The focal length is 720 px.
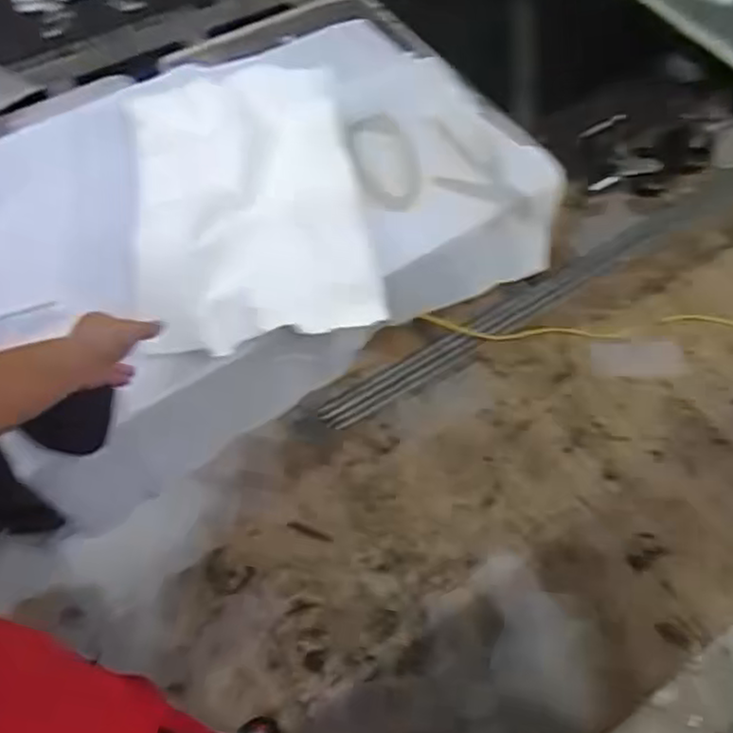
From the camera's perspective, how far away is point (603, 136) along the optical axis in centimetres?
226.1

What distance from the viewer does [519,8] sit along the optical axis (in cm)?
156.0

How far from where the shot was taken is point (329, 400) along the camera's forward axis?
5.683 ft

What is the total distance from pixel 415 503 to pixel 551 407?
0.431 m

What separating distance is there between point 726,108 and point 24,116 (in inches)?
83.23

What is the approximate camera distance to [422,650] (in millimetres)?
1449

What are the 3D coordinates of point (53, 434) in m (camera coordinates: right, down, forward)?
(-0.358, 0.077, 0.826)

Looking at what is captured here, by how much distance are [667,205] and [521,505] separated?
3.472 ft

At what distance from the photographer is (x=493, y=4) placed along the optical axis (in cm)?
154.1

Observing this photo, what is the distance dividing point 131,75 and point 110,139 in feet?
0.674

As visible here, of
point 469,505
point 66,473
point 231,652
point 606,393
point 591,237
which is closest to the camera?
point 66,473

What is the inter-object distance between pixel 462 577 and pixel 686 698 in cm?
83.5

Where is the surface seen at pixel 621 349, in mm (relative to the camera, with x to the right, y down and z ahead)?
(657, -43, 1860)

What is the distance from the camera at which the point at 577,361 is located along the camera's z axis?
184.8cm

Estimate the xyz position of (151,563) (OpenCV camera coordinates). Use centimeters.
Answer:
(-43.9, 40.2, 147.1)

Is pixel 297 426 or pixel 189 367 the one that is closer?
pixel 189 367

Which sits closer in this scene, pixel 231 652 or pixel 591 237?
pixel 231 652

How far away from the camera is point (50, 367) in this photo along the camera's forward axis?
2.080ft

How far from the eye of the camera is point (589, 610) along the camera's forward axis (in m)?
1.467

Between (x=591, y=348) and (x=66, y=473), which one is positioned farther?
(x=591, y=348)

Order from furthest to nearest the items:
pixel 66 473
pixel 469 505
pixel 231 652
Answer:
pixel 469 505, pixel 231 652, pixel 66 473

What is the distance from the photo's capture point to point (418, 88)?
3.784 ft

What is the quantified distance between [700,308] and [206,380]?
1.543 m
